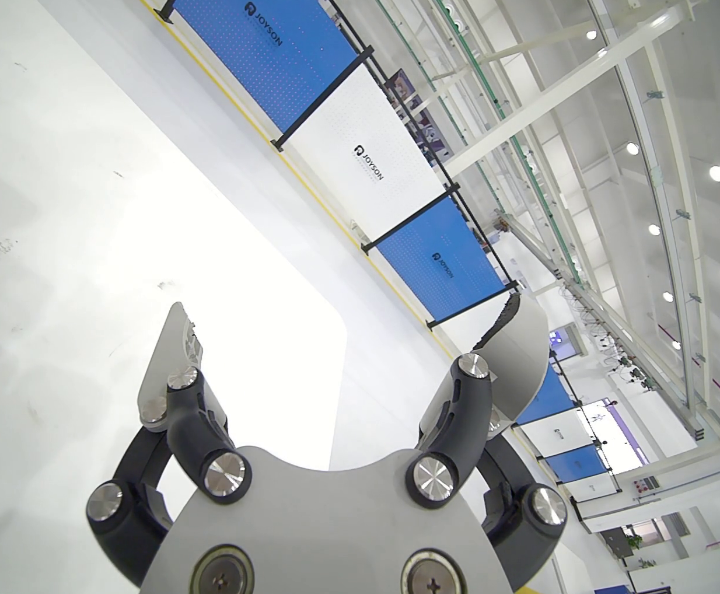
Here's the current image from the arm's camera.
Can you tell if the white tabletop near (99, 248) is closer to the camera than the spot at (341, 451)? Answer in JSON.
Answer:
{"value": true}
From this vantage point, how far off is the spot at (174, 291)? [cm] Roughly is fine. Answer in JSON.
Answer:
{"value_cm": 30}
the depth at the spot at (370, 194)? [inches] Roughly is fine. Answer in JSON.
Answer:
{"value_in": 115}
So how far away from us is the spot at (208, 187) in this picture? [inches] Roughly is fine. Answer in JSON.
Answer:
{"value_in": 17}
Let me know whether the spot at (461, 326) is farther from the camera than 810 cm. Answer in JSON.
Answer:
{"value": false}
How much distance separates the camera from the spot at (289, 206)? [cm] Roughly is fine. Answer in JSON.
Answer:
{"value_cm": 215}
